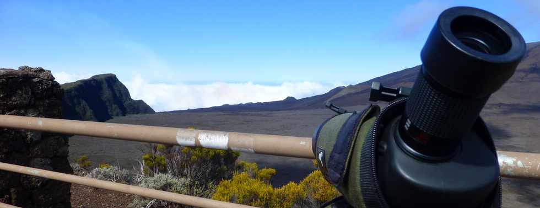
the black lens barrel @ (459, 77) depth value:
9.6 inches
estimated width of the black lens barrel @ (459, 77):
1.7 inches
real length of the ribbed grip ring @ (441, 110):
1.6 inches
